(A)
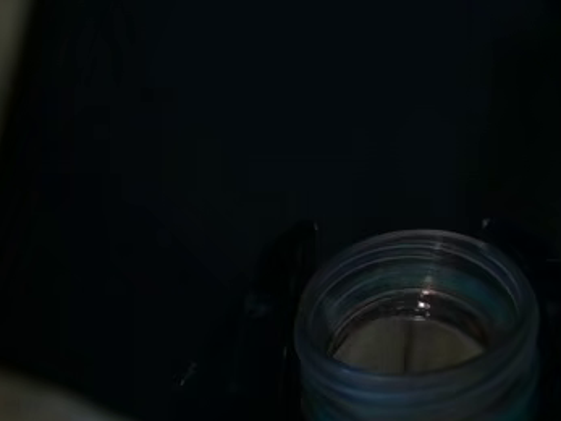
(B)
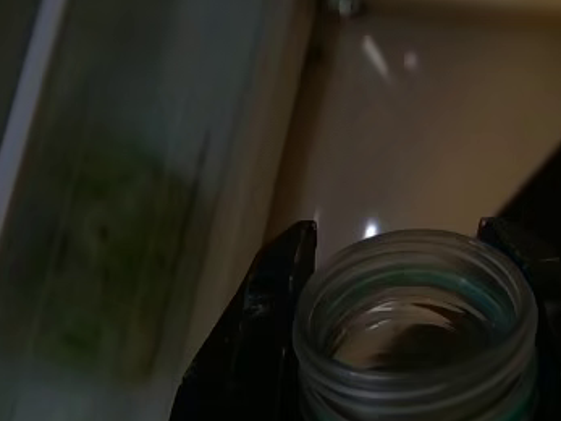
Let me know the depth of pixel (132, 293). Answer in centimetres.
about 43.3 centimetres
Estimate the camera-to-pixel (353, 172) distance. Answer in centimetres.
about 52.7 centimetres
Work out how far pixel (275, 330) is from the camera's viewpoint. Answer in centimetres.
about 7.7 centimetres
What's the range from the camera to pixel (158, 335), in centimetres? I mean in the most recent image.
about 46.2 centimetres
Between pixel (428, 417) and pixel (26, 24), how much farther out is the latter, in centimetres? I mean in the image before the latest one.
about 53.0 centimetres
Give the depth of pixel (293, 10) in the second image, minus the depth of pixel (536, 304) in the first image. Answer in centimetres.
44.5 centimetres
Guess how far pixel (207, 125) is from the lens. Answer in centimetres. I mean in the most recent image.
about 46.8 centimetres
